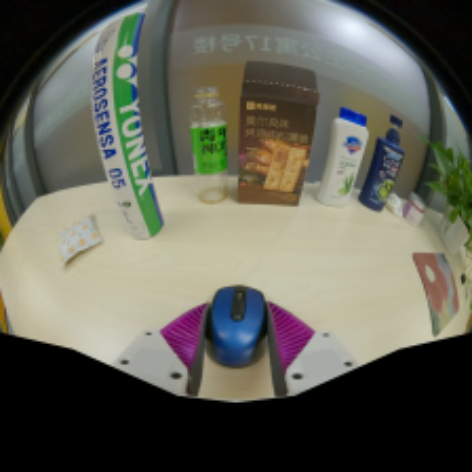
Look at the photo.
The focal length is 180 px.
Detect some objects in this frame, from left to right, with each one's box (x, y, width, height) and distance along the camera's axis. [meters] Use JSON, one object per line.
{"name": "clear plastic bottle", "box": [190, 86, 38, 116], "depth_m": 0.232}
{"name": "brown cardboard box", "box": [238, 61, 82, 143], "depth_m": 0.208}
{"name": "white bottle with blue cap", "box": [318, 107, 51, 99], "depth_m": 0.235}

